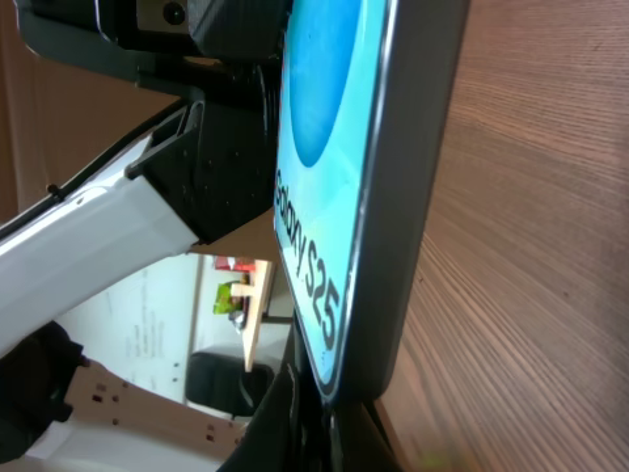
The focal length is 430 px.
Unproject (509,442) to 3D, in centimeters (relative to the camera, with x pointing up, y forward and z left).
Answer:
(-15.1, 30.8, -14.2)

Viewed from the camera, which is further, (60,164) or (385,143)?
(60,164)

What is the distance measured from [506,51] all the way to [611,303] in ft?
0.757

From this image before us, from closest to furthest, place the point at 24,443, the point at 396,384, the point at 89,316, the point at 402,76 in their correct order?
the point at 402,76 < the point at 24,443 < the point at 396,384 < the point at 89,316

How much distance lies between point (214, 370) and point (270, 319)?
56.1 centimetres

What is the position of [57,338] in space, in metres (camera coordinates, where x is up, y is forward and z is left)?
(-0.080, 0.329, 0.201)

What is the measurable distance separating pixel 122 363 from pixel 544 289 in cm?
292.4

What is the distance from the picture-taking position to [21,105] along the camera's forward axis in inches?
26.73

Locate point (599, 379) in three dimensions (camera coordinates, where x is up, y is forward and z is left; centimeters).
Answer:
(-8.4, 24.6, -16.7)

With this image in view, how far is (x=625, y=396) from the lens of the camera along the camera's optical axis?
9.09 inches

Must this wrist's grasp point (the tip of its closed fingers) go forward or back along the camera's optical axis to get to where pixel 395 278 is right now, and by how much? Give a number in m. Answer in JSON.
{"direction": "back", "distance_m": 0.036}

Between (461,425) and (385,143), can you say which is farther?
(461,425)

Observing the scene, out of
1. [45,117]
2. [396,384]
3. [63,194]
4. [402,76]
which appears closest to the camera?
[402,76]

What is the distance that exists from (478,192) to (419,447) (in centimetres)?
25.8

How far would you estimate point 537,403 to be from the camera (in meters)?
0.287

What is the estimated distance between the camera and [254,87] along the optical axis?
0.206 m

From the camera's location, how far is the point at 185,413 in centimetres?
37.8

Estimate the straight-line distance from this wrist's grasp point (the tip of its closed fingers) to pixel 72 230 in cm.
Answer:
18.7

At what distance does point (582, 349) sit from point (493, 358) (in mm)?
83

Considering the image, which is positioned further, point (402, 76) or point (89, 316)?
point (89, 316)

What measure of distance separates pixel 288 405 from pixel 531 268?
0.283 m

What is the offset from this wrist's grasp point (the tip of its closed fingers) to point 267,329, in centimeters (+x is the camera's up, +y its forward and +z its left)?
(-55.0, 256.5, 29.0)

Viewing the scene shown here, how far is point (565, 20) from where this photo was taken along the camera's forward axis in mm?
304

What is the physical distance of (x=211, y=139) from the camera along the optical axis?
0.656 ft

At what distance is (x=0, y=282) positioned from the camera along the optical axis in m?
0.237

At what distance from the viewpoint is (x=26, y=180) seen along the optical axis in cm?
71.7

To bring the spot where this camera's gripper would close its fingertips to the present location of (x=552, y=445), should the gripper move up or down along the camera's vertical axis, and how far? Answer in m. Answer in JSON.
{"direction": "down", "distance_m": 0.100}
